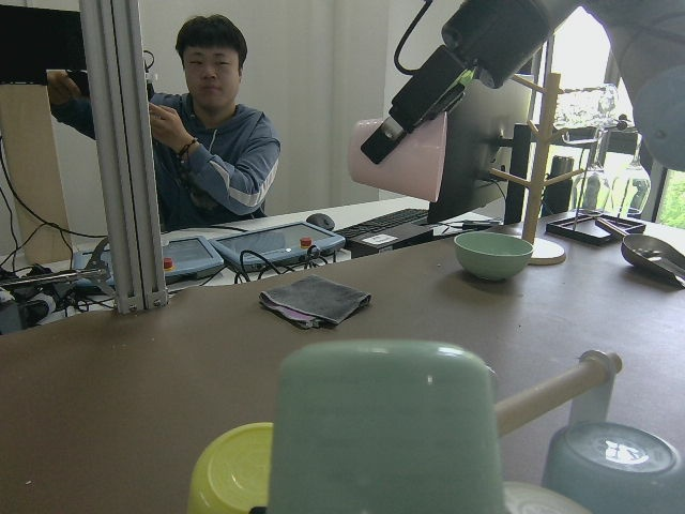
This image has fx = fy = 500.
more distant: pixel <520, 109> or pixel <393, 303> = pixel <520, 109>
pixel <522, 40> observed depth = 0.390 metres
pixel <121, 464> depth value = 0.425 metres
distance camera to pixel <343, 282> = 0.826 metres
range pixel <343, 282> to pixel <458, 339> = 0.241 metres
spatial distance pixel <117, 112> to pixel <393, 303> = 0.453 metres
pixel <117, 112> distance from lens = 0.608 metres
